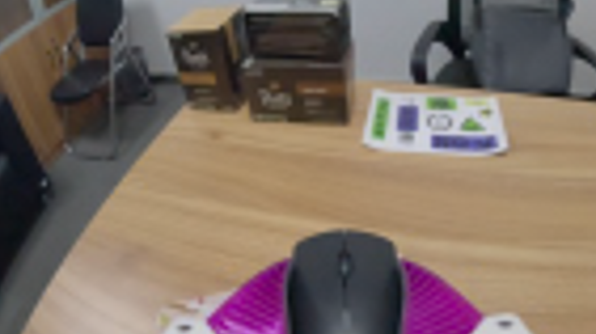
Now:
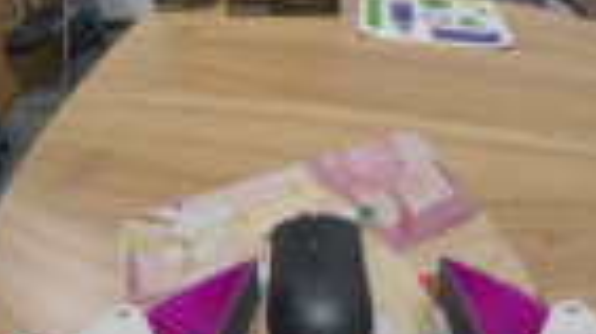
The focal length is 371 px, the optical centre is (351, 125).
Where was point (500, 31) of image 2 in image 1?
[498, 135]
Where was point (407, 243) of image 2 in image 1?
out of view
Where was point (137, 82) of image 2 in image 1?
[172, 185]
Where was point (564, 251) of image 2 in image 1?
out of view
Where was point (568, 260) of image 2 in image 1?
out of view
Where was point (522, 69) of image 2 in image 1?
[511, 176]
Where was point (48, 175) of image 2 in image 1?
[99, 259]
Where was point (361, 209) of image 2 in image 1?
hidden
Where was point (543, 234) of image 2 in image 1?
out of view
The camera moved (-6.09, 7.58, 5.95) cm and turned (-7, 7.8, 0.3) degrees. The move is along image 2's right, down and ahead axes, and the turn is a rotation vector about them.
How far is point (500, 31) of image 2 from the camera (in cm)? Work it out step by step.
Same point in image 1: (498, 135)
Lens distortion: too large to triangulate
Depth ~ 45.5 cm
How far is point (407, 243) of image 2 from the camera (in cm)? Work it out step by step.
Same point in image 1: out of view, so can't triangulate
Depth ~ 24.3 cm
